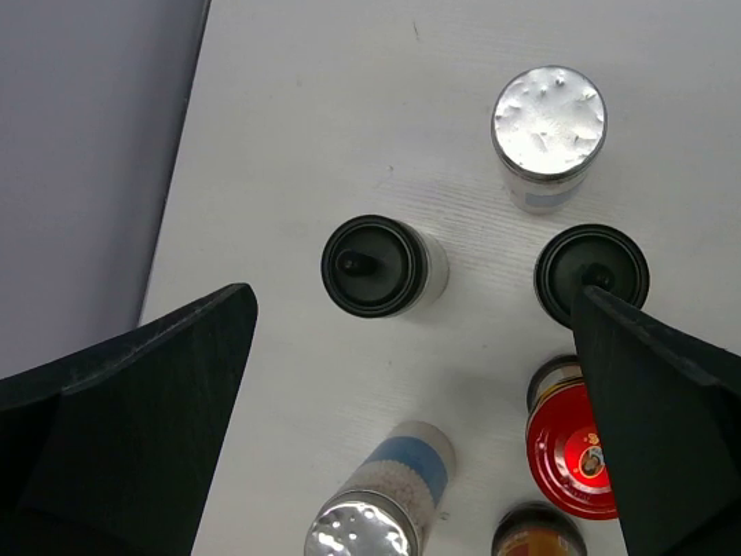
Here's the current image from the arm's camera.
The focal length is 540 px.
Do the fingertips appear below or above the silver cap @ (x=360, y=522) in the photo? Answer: above
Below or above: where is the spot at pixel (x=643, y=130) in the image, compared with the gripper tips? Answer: above
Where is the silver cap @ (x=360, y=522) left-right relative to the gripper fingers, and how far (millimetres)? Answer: 30 to the left
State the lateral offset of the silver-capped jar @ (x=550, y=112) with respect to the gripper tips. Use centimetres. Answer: 6.3 to the right
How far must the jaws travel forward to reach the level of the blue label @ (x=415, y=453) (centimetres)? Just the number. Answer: 2.8
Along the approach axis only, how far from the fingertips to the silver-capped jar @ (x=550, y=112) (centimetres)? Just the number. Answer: 13.6
